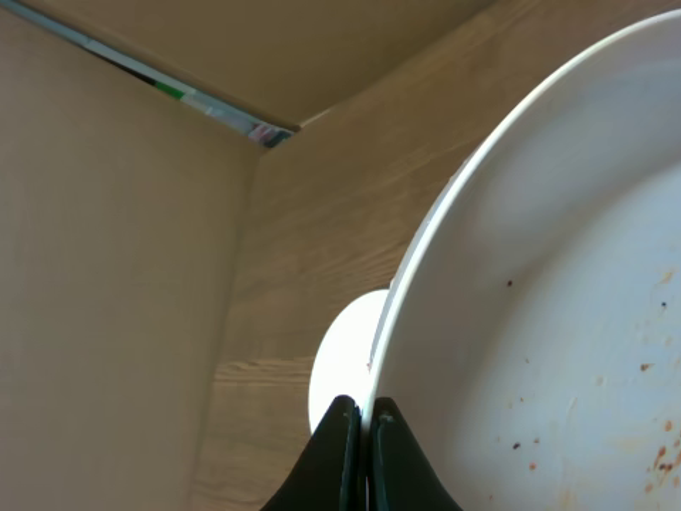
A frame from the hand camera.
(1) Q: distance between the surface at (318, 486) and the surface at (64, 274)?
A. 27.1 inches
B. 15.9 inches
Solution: A
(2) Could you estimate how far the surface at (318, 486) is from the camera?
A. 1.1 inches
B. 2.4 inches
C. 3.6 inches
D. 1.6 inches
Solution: B
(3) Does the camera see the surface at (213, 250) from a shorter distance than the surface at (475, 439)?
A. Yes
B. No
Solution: B
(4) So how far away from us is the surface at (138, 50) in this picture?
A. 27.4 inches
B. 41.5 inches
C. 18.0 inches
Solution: A
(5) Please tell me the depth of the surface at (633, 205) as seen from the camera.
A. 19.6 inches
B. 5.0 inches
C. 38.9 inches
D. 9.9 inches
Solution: B
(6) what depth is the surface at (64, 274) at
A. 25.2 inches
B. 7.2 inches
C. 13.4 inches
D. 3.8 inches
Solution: A
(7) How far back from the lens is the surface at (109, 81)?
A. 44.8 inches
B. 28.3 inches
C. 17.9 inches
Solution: B
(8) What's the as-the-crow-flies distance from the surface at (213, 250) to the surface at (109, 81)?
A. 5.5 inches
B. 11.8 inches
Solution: B
